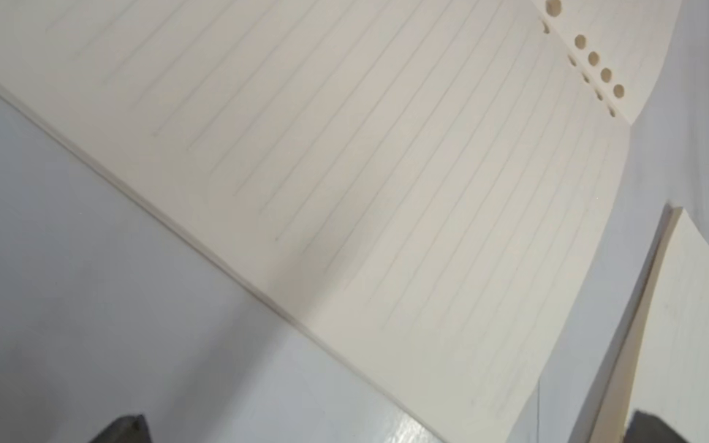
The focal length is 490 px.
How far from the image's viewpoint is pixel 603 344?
0.19 m

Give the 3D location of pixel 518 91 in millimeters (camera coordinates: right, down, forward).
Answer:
(64, -47, 181)

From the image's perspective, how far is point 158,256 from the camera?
12.6 centimetres

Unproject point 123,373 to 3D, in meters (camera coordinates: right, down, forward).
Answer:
(-0.053, 0.032, 0.122)

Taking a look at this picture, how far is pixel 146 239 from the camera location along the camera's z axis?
125 millimetres

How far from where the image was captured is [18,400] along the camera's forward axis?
4.46 inches

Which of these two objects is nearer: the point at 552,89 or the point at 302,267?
the point at 302,267

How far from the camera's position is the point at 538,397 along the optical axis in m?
0.17

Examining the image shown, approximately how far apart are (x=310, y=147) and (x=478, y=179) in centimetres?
6.2

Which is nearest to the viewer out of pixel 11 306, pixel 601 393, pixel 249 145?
pixel 11 306

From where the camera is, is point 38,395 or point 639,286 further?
point 639,286

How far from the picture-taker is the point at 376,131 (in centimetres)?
15.4

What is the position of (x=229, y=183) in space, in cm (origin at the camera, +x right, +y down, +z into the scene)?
(-3.3, -1.0, 13.4)

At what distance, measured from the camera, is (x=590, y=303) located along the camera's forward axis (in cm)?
19.0

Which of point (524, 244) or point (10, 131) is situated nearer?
point (10, 131)

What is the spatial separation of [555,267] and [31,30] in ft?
0.57

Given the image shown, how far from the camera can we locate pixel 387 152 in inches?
6.10

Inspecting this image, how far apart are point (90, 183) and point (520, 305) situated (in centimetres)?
13.8

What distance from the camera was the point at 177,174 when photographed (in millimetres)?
129

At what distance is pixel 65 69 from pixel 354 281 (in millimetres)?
90

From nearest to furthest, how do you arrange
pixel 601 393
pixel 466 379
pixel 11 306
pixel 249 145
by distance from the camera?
pixel 11 306
pixel 249 145
pixel 466 379
pixel 601 393

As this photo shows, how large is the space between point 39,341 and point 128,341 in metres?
0.02

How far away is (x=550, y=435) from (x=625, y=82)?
0.14 m
